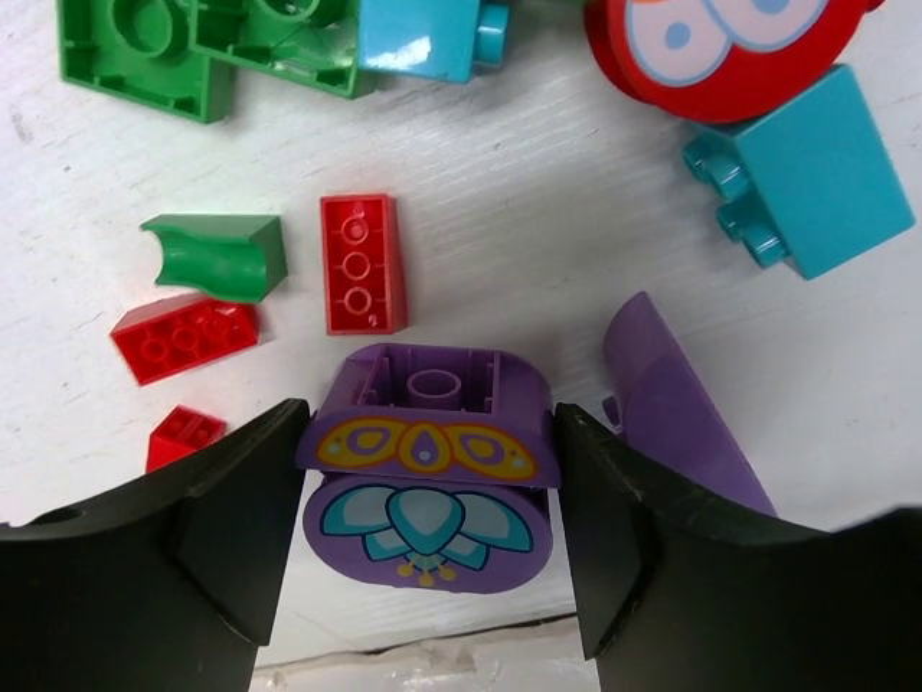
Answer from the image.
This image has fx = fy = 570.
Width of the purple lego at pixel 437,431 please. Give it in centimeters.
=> About 6.1 cm.
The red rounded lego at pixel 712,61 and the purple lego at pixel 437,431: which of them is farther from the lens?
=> The purple lego.
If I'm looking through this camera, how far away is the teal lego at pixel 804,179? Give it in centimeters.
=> About 9.6 cm.
